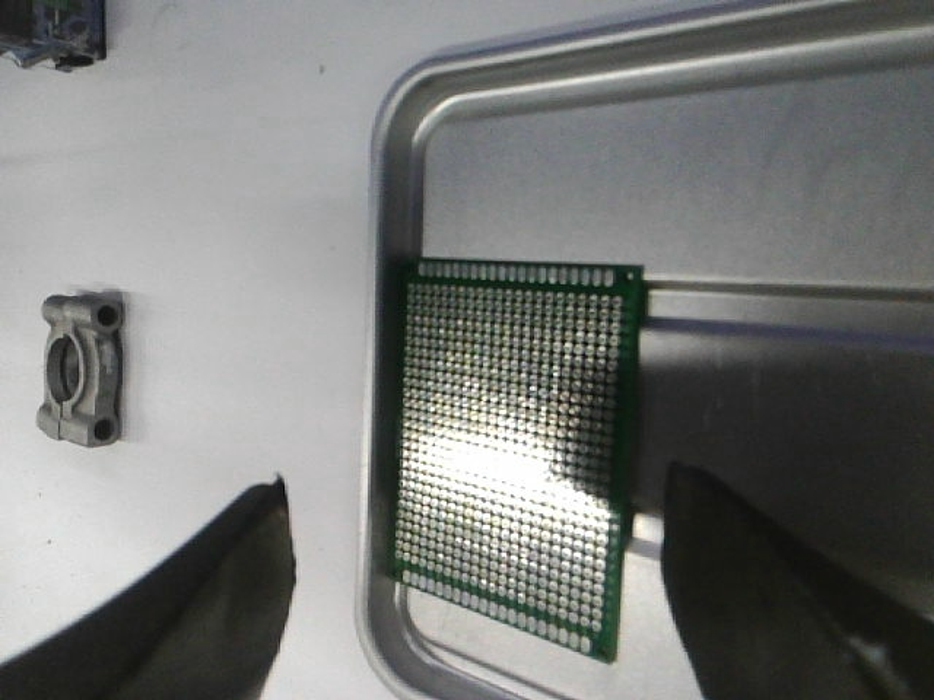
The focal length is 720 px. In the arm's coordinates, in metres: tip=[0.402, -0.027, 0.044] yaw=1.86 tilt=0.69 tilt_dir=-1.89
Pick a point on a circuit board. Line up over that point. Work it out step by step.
Circuit board: pixel (520, 353)
Spot straight below the gripper: (582, 489)
Gap right in the image: about -0.015 m
Gap up in the image: about 0.028 m
Image right, in the arm's axes = (cos(yaw), sin(yaw)) = (cos(1.86), sin(1.86)) = (-0.285, 0.958)
Image up, in the arm's axes = (-sin(yaw), cos(yaw)) = (-0.958, -0.285)
Move = gap right * image right + gap up * image up = -0.015 * (-0.285, 0.958) + 0.028 * (-0.958, -0.285) = (-0.023, -0.022) m
Target = tip + move = (0.402, -0.027) + (-0.023, -0.022) = (0.379, -0.049) m
Distance to move = sqrt((-0.023)^2 + (-0.022)^2) = 0.032 m
Lined up already (within 0.02 m)? 0.032 >= 0.02, so no
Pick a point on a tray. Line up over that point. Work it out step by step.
Tray: pixel (740, 152)
Spot straight below the gripper: (582, 489)
Gap right in the image: about 0.032 m
Gap up in the image: about 0.063 m
Image right, in the arm's axes = (cos(yaw), sin(yaw)) = (cos(1.86), sin(1.86)) = (-0.285, 0.958)
Image up, in the arm's axes = (-sin(yaw), cos(yaw)) = (-0.958, -0.285)
Move = gap right * image right + gap up * image up = 0.032 * (-0.285, 0.958) + 0.063 * (-0.958, -0.285) = (-0.069, 0.013) m
Target = tip + move = (0.402, -0.027) + (-0.069, 0.013) = (0.333, -0.014) m
Distance to move = sqrt((-0.069)^2 + 0.013^2) = 0.070 m
Lined up already (within 0.02 m)? 0.070 >= 0.02, so no
